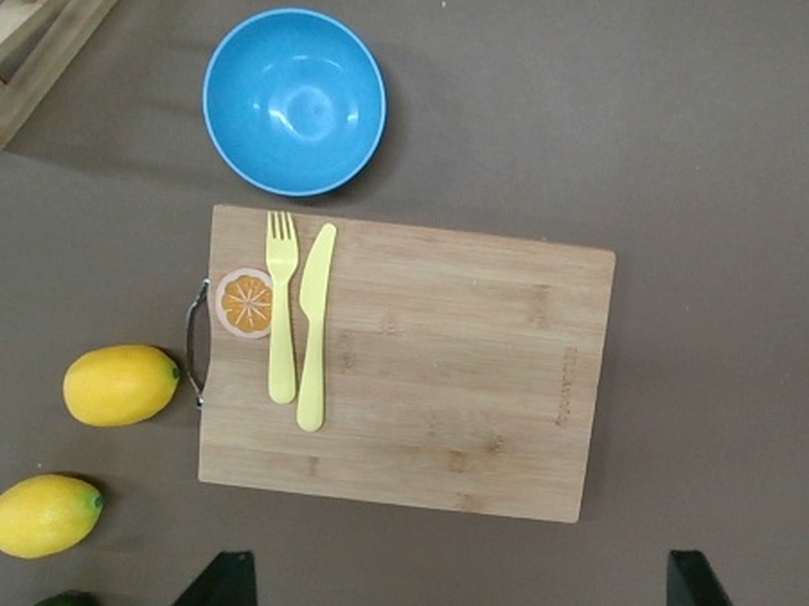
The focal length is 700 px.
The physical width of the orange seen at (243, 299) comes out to 0.047 m.
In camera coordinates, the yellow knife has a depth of 0.565 m.
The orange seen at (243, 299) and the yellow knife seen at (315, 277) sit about 0.062 m from each other.
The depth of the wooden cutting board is 0.576 m.
